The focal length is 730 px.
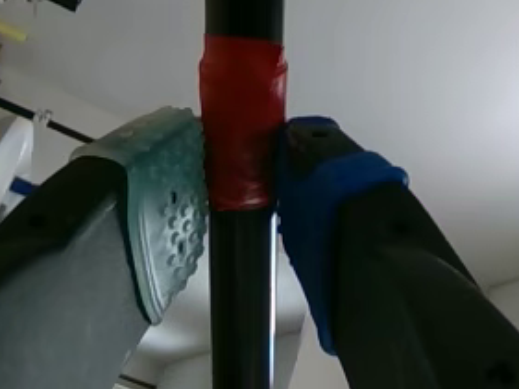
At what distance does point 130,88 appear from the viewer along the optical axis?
7.914 ft

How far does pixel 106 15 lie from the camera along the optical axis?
205.9 cm

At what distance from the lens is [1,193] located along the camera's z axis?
233.7cm

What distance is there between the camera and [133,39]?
2.131 m

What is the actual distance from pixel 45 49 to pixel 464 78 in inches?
53.53

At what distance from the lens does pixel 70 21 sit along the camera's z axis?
214.5 cm

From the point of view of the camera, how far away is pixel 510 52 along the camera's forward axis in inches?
63.69

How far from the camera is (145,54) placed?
2187mm

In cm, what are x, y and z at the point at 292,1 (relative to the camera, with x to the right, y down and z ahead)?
(8.0, -46.6, 170.8)

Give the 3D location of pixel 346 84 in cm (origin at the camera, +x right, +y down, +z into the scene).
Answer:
(23.8, -30.2, 195.5)

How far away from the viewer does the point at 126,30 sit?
2089 mm

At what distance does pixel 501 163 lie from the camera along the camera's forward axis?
6.787 ft

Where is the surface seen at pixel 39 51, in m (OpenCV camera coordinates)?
(-0.720, -0.472, 2.382)
